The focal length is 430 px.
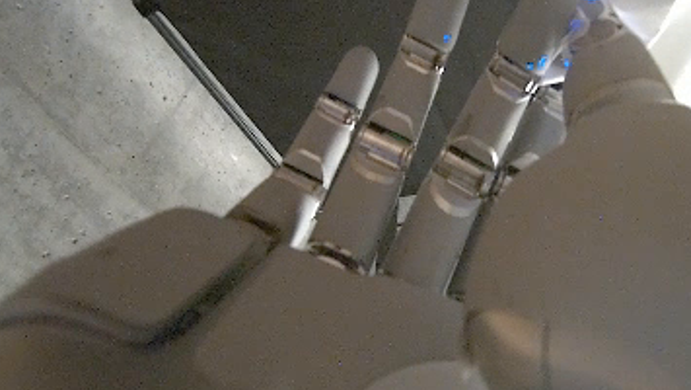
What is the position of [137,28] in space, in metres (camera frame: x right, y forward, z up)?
(-0.361, 0.884, 0.283)

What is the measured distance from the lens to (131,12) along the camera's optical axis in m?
0.87

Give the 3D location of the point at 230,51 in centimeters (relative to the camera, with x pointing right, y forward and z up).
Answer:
(-19.5, 84.0, 24.1)

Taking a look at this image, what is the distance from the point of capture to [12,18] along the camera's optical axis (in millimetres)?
704

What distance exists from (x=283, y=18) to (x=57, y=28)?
0.32m

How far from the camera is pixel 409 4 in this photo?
0.68 m

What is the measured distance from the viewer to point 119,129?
2.716 ft

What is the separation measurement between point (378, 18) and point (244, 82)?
0.30 meters

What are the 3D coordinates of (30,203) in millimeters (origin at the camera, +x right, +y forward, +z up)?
(-406, 695, -8)

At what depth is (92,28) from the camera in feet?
2.65

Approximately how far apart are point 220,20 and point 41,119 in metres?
0.28

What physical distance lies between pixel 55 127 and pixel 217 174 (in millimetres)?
326

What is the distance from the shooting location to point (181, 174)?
93.8 centimetres

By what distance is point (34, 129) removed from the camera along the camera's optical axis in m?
0.71

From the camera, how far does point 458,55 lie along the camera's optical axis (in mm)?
728

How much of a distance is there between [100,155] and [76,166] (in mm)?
43

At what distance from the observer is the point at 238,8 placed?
2.518ft
